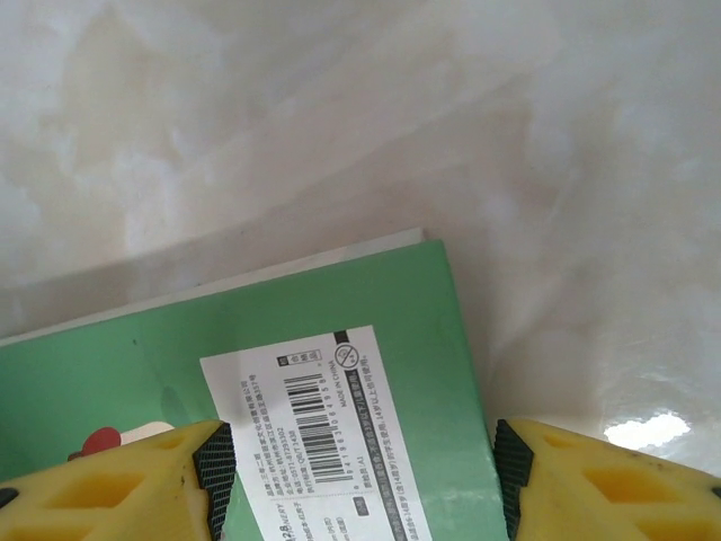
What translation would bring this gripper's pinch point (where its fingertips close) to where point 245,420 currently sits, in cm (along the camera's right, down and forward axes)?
(-2.6, -0.3, 0.5)

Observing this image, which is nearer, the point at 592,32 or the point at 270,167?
the point at 592,32

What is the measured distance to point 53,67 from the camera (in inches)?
4.19

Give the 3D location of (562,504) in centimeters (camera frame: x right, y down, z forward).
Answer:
(3.0, 3.3, 6.4)

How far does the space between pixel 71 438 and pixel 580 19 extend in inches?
5.75

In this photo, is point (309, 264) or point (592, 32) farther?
point (309, 264)

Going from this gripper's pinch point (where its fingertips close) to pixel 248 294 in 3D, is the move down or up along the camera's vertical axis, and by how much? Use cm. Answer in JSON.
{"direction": "up", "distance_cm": 3.1}

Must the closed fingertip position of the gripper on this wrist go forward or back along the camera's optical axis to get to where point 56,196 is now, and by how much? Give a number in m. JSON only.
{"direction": "forward", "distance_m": 0.022}

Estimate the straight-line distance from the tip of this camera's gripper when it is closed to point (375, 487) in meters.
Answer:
0.011

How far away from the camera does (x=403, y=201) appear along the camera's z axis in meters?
0.095

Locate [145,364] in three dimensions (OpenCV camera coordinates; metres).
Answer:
(-0.049, 0.020, 0.101)

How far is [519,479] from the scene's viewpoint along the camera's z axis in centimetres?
8.0

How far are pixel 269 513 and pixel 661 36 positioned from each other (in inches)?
4.94

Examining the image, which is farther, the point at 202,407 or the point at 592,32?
the point at 202,407

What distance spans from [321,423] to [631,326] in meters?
0.067

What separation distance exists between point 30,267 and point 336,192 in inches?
3.64

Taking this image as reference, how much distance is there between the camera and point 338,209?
0.098 metres

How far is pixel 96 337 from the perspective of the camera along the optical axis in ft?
0.339

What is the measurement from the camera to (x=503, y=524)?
0.092 meters

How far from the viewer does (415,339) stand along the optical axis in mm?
86

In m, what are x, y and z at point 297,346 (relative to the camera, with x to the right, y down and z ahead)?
(-0.013, 0.015, 0.092)

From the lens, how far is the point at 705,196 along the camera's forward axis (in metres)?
0.082

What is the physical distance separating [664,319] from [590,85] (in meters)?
0.048

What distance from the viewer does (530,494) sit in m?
0.076
